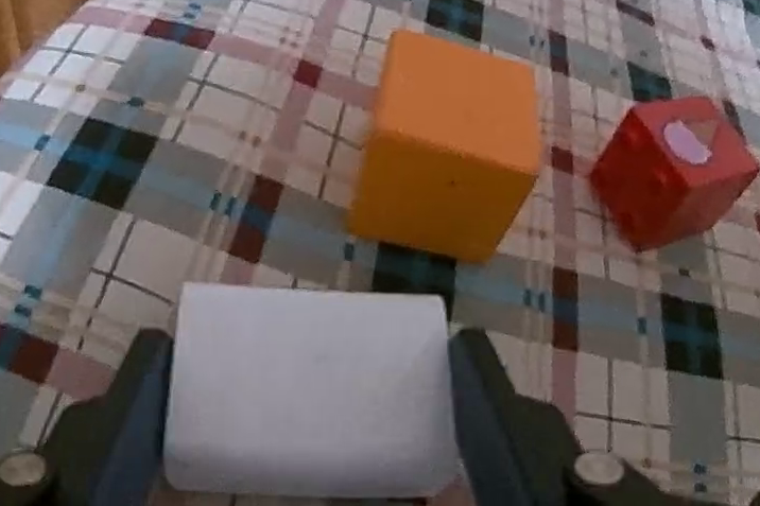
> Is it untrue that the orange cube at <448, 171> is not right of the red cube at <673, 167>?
no
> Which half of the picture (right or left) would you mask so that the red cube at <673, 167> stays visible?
left
